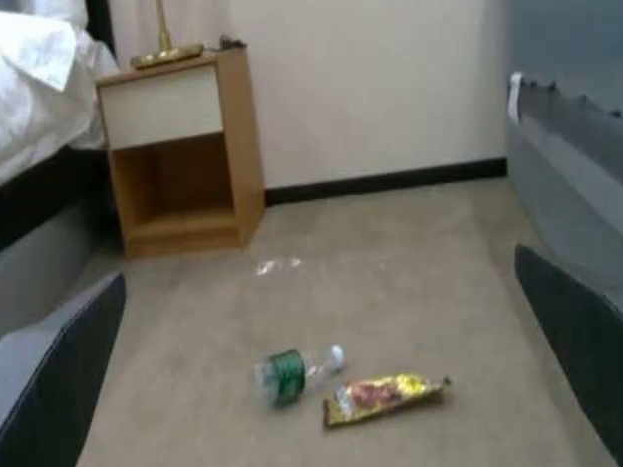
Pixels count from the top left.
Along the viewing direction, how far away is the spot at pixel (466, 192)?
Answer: 1.60 m.
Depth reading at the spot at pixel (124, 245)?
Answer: 1.63 m.
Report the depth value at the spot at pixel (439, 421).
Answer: 0.77 m.
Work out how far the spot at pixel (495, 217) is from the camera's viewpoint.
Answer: 1.39 m.
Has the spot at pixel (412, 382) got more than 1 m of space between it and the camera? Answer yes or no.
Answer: No.
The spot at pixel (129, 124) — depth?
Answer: 1.43 m.
